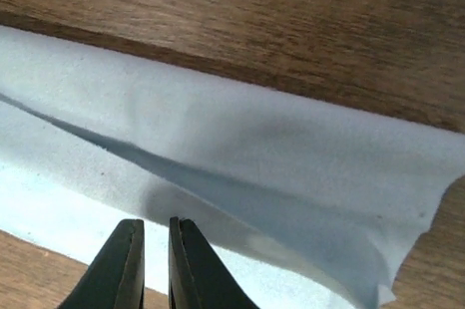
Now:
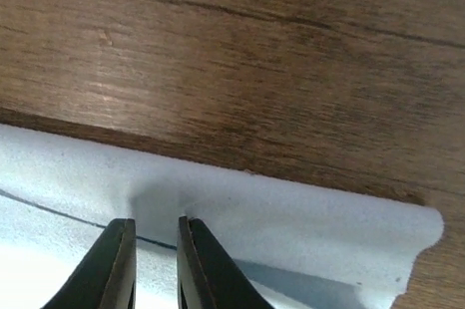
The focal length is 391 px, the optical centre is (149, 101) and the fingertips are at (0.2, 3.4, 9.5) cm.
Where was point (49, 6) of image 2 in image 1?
out of view
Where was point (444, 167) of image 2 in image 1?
out of view
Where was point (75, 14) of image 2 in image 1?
out of view
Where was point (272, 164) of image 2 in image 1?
[296, 83]
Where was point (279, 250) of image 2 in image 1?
[296, 176]
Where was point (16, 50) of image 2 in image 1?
out of view
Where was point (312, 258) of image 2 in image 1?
[331, 187]
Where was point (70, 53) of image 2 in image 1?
out of view
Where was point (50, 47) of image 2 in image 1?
out of view
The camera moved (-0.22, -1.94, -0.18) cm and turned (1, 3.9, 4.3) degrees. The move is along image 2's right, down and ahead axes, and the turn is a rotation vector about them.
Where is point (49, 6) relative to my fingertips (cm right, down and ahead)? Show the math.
Match in image 1: out of view, so can't triangulate
Depth: about 8.8 cm
Right of the camera = (x - centre x) * depth / focal length = (49 - 149) * 8.8 / 391 = -2.3 cm
Down from the camera = (y - centre y) * depth / focal length = (6 - 101) * 8.8 / 391 = -2.1 cm
Offset = (right, down, depth) - fingertips = (-2.3, -2.1, 8.8) - (0.2, 3.4, 9.5) = (-2.5, -5.5, -0.7) cm
Between the fingers? no
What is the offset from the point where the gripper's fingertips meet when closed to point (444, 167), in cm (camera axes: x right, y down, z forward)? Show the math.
Match in image 1: out of view, so can't triangulate
Depth: about 8.2 cm
Right of the camera = (x - centre x) * depth / focal length = (444 - 149) * 8.2 / 391 = 6.2 cm
Down from the camera = (y - centre y) * depth / focal length = (167 - 101) * 8.2 / 391 = 1.4 cm
Offset = (right, down, depth) - fingertips = (6.2, 1.4, 8.2) - (0.2, 3.4, 9.5) = (6.0, -2.0, -1.3) cm
Between the fingers? no
